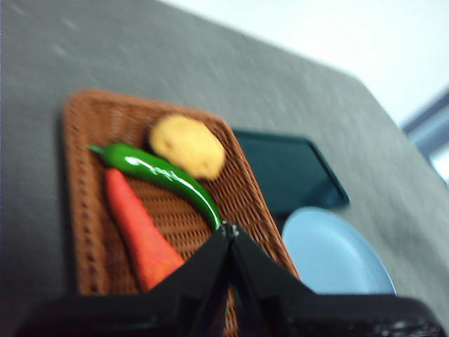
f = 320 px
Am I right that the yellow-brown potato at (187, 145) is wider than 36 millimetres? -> yep
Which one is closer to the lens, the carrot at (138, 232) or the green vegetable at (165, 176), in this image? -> the carrot
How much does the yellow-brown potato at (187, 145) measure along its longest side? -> 93 millimetres
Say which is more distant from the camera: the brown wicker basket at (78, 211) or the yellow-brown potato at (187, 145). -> the yellow-brown potato
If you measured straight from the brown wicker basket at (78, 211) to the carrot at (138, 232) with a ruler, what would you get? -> 58 millimetres
